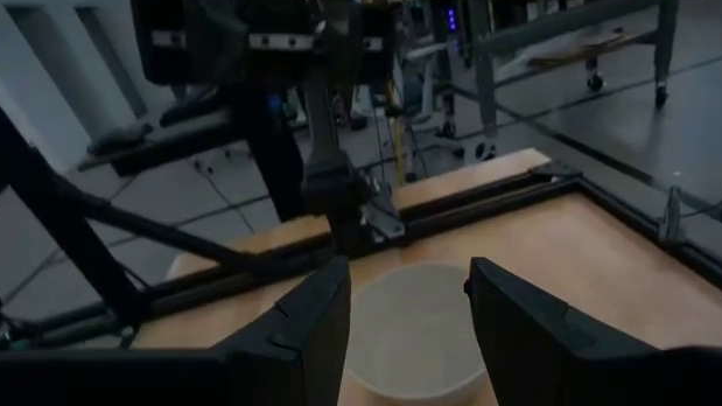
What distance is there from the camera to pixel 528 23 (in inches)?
79.00

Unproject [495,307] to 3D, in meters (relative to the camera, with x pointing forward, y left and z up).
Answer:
(0.083, -0.030, -0.023)

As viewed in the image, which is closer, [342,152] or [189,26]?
[189,26]

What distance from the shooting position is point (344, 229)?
1.885 feet

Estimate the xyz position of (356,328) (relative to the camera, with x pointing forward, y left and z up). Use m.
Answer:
(0.404, 0.005, -0.134)

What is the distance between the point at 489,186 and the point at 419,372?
14.49 inches

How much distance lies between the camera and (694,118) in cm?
218.1

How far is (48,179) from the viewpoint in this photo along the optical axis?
1.566ft

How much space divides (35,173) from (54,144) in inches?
188.12

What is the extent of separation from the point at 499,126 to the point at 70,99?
4793 mm

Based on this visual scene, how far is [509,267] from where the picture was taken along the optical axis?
49.0 centimetres

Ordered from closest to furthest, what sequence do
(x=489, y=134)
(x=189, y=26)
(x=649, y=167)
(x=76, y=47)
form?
1. (x=189, y=26)
2. (x=649, y=167)
3. (x=489, y=134)
4. (x=76, y=47)

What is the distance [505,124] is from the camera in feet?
9.33

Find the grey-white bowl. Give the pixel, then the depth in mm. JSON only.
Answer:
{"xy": [414, 334], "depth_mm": 424}

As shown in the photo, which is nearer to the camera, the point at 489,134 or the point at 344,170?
the point at 344,170

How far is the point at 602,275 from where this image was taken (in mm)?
436

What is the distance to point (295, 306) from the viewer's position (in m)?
0.07

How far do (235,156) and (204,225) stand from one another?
4.366ft
